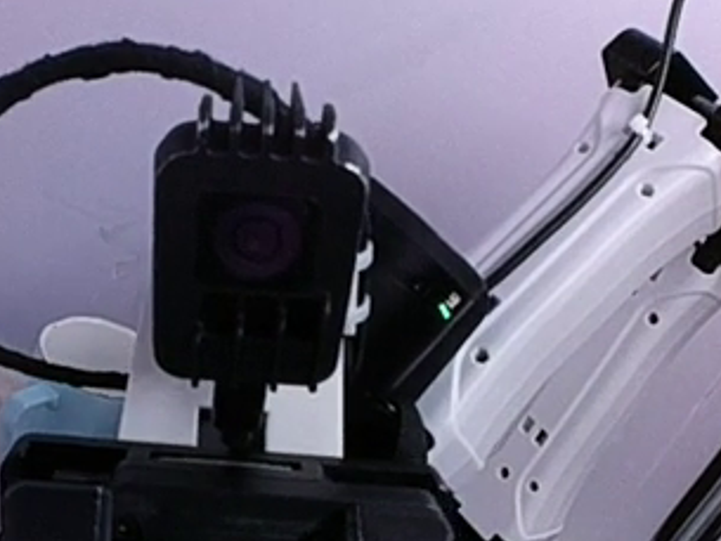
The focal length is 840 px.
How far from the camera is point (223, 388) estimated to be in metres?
0.166

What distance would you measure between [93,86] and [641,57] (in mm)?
429

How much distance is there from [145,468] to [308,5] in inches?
19.45

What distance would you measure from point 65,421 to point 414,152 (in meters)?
0.321

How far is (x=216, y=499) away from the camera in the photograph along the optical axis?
155 millimetres

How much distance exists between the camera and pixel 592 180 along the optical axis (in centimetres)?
35.1

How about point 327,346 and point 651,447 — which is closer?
point 327,346

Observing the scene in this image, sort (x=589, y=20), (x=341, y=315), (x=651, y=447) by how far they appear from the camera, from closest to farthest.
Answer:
(x=341, y=315)
(x=589, y=20)
(x=651, y=447)

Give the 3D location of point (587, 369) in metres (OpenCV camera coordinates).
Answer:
(0.107, 0.044, 0.382)

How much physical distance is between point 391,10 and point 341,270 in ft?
1.600

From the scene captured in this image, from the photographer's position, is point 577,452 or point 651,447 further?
point 651,447

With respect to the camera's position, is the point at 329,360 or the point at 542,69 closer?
the point at 329,360

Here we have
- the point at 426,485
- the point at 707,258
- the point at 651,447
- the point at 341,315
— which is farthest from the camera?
the point at 651,447

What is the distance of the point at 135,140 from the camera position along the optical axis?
0.645 meters

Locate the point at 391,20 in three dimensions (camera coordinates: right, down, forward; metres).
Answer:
(0.025, -0.182, 0.593)

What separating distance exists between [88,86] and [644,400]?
521 mm

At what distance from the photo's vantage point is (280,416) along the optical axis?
18.2 cm

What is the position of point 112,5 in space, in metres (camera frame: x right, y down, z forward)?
(-0.185, -0.209, 0.607)

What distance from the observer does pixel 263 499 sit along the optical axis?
0.514ft

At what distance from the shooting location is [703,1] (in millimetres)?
559

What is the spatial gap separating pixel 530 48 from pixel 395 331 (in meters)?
0.358

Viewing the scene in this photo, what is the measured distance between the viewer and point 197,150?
0.413 feet

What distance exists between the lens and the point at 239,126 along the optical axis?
0.430 ft
